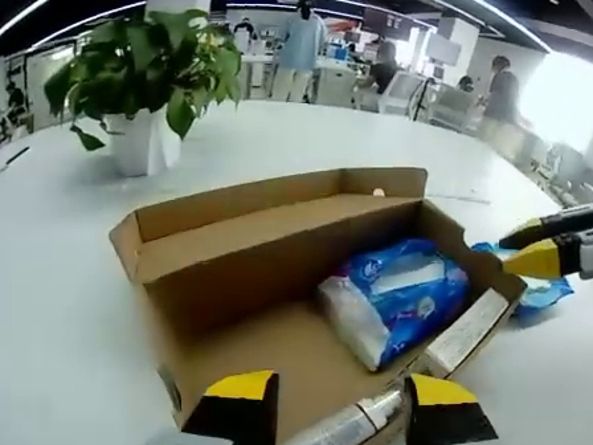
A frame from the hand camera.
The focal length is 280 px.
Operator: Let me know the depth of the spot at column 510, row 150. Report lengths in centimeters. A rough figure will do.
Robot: 322 centimeters
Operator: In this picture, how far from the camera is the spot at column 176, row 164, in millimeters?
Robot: 495 millimeters
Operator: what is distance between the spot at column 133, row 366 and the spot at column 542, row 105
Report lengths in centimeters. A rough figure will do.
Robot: 542 centimeters
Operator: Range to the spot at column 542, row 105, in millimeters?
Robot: 2983 millimeters
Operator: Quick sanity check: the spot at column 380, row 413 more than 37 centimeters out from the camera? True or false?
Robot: false
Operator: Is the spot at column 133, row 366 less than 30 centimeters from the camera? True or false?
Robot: true
